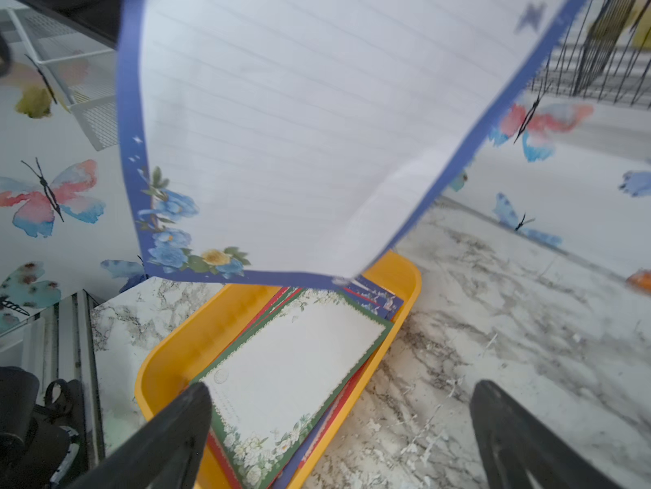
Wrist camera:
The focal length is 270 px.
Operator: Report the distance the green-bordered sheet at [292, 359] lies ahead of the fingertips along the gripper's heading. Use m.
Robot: I'd say 0.22m.
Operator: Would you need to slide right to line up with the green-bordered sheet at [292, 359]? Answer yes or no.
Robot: no
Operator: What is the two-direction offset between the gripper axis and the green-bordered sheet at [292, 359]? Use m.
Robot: You'd move 0.06m to the left and 0.23m down.
